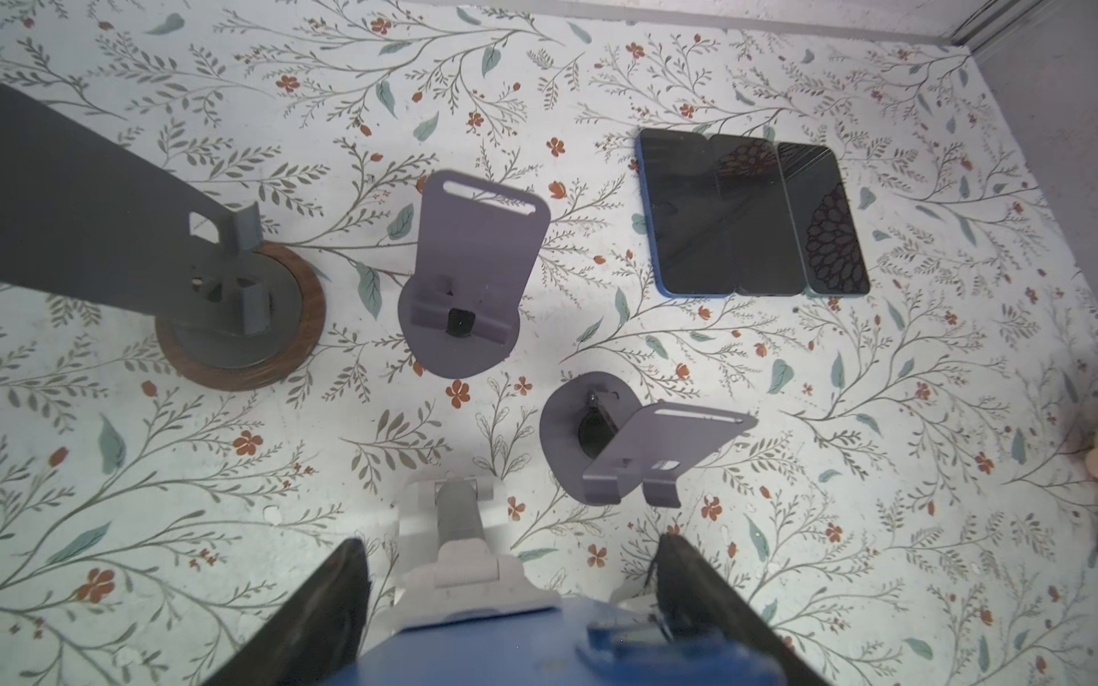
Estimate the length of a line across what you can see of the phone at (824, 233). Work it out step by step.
Physical size ≈ 14.5 cm
Edges: (801, 144), (841, 295)
Size in the image = √((841 − 801)² + (295 − 144)²) = 156 px
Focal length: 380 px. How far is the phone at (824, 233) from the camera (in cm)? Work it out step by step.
Depth = focal length × physical size / size in the image = 380 × 14.5 / 156 = 35.3 cm
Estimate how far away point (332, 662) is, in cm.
8.1
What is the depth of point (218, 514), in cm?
21.9
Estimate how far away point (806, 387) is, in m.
0.320
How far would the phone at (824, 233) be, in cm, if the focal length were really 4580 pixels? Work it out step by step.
Depth = focal length × physical size / size in the image = 4580 × 14.5 / 156 = 425.7 cm
